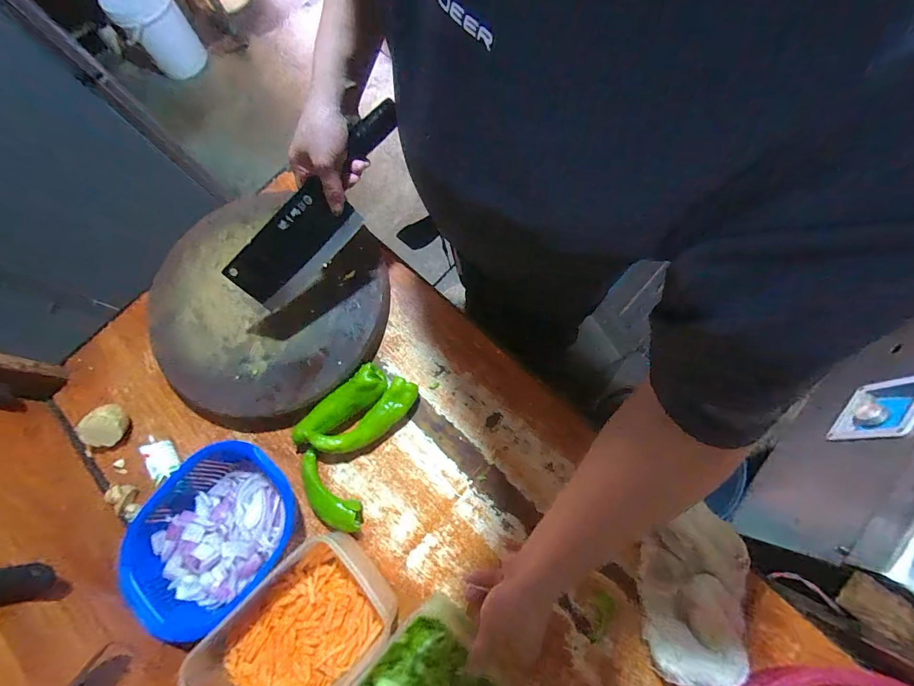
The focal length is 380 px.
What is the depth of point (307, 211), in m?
0.472
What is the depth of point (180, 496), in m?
0.471
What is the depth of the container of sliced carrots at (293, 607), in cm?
45.6
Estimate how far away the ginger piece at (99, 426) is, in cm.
56.5
